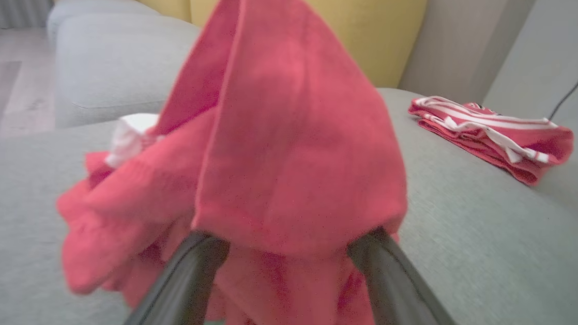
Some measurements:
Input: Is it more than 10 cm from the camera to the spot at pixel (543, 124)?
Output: Yes
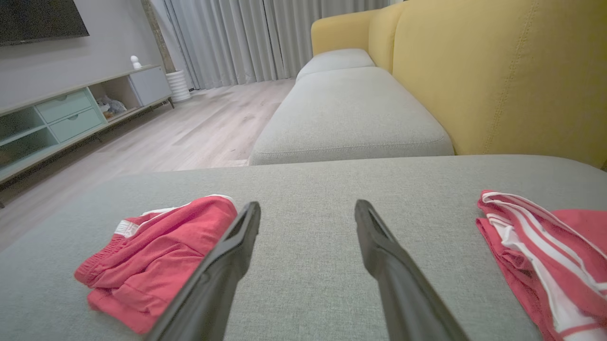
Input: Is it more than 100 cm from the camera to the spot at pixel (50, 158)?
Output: Yes
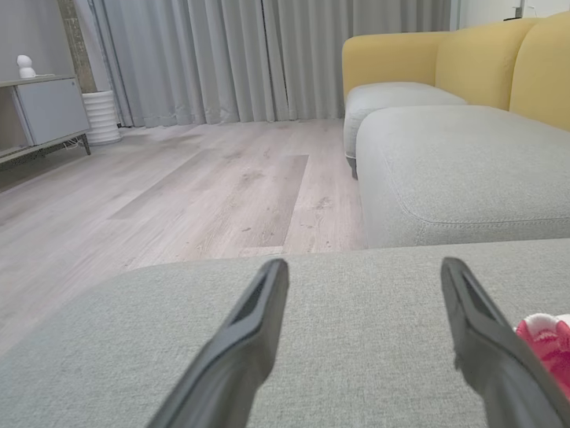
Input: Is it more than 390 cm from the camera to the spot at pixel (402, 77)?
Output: No
